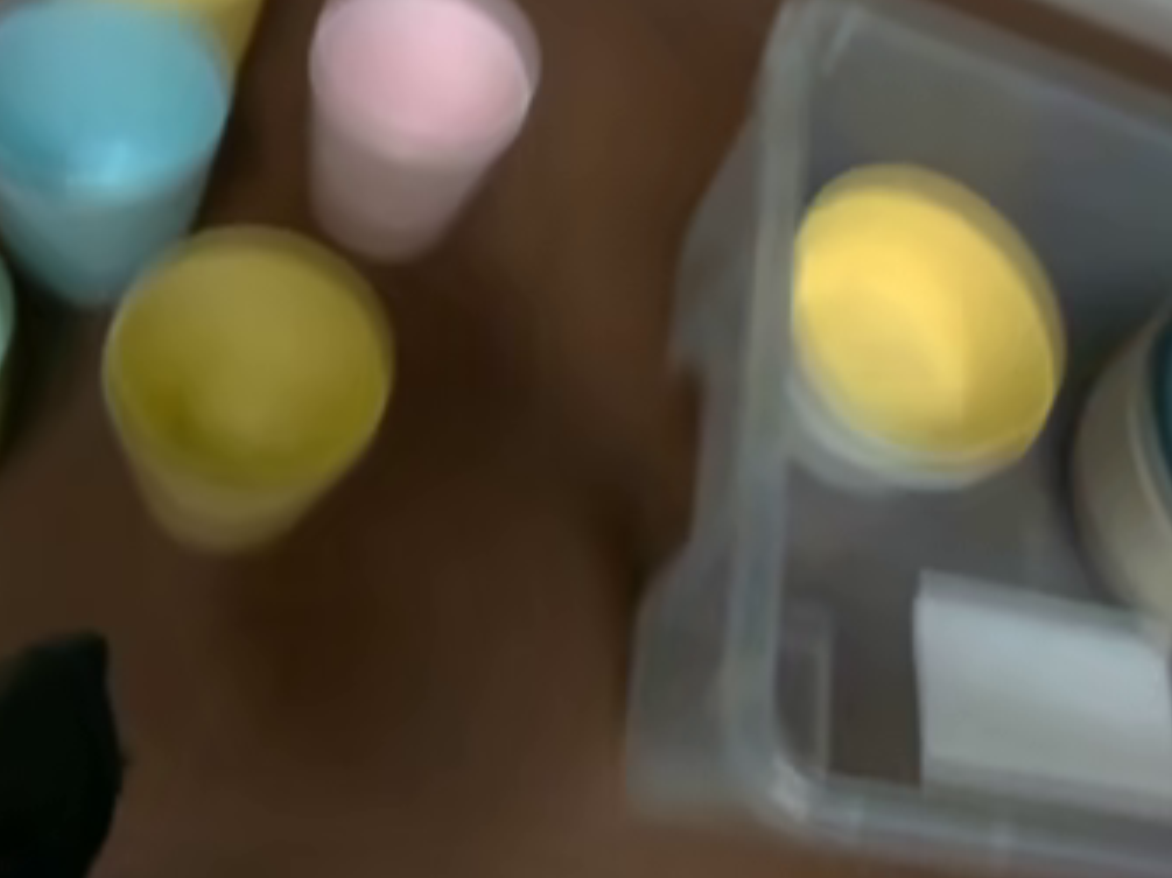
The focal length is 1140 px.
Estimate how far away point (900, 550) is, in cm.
46.4
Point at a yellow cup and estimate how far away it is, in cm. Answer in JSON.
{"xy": [250, 344], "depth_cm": 36.2}
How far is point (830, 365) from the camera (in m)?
0.472
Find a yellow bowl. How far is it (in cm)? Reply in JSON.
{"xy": [925, 323], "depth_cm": 49.4}
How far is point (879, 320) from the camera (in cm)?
49.2
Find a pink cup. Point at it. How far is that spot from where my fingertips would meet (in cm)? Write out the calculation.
Where the fingertips would meet: pixel (622, 680), depth ≈ 9.5 cm
Pink cup: pixel (428, 50), depth ≈ 42.2 cm
Forward = object depth - fingertip depth = 42.2 - 9.5 = 32.7 cm
Right of the fingertips ≈ -7.5 cm
Down from the fingertips ≈ -11.8 cm
Total distance = sqrt(forward^2 + right^2 + down^2) = sqrt(32.7^2 + (-7.5)^2 + (-11.8)^2) = 35.6 cm
